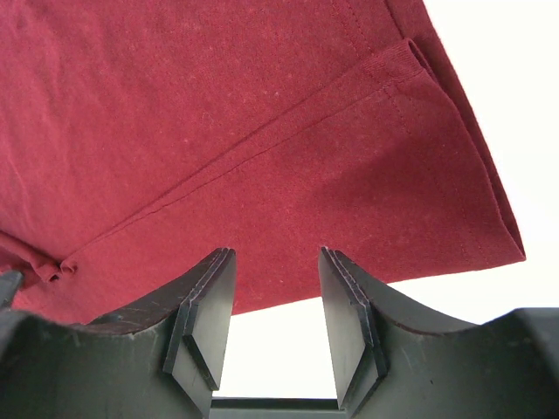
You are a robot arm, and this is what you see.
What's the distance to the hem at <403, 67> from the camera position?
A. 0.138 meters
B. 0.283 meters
A. 0.138 meters
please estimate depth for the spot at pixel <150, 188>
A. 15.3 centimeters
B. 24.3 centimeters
B. 24.3 centimeters
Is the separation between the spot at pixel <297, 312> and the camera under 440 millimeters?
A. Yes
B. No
A. Yes
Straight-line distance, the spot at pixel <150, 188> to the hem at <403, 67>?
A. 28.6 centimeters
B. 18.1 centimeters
B. 18.1 centimeters
